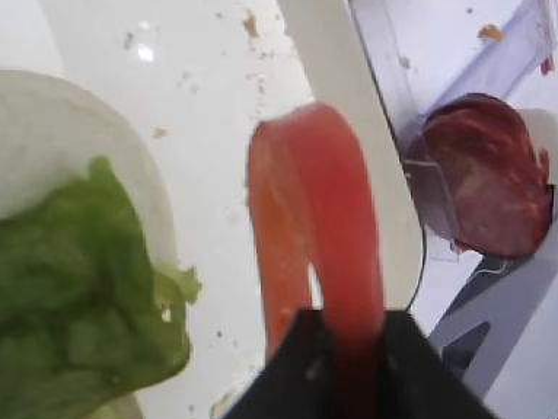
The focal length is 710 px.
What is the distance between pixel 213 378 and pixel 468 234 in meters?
0.122

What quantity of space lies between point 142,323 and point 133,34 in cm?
8.4

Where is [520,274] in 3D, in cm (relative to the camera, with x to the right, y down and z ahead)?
(15.3, 4.1, 44.1)

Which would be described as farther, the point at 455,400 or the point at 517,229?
the point at 517,229

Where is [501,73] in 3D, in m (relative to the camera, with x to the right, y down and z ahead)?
(0.117, -0.072, 0.366)

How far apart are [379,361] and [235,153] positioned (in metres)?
0.150

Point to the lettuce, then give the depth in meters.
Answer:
[15, 303], 0.177 meters

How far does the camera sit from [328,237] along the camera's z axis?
111 mm

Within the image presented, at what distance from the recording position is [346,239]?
11.1 cm

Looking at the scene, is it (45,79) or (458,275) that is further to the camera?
(458,275)

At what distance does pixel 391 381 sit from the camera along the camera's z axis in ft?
0.301

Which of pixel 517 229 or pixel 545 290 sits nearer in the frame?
pixel 517 229

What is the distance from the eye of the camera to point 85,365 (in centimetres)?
17.6

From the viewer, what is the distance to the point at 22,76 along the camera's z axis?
0.586 feet

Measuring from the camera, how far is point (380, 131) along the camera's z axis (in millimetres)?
266

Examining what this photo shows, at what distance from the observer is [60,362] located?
17.3cm

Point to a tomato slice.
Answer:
(308, 207)

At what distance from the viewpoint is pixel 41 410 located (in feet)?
0.563

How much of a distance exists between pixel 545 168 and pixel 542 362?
0.223 meters
